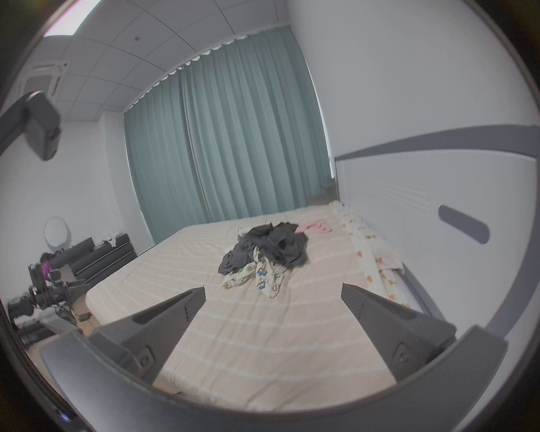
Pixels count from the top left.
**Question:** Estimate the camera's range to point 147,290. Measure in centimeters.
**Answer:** The depth is 60.5 centimeters.

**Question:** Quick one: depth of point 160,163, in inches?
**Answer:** Close to 75.4 inches.

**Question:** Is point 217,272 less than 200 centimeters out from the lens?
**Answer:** yes

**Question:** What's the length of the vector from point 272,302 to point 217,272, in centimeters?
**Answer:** Close to 37.6 centimeters.

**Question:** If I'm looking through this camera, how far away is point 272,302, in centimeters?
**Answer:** 45.2 centimeters, roughly.

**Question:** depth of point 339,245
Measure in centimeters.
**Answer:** I'd say 52.8 centimeters.

